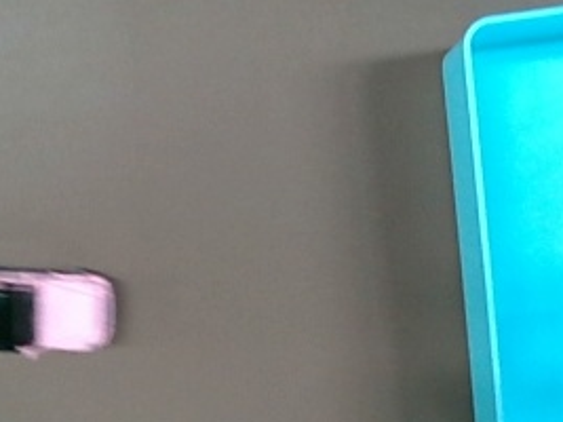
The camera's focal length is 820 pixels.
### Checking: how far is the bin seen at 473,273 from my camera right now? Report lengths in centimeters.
I'd estimate 51.9 cm.

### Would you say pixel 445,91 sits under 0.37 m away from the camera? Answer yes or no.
no

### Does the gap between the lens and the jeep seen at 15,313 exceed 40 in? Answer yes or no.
no

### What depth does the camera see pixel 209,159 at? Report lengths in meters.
Estimated at 0.552 m.

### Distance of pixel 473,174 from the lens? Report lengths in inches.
Around 18.6 in.

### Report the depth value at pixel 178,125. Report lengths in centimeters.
It's about 54.9 cm away.

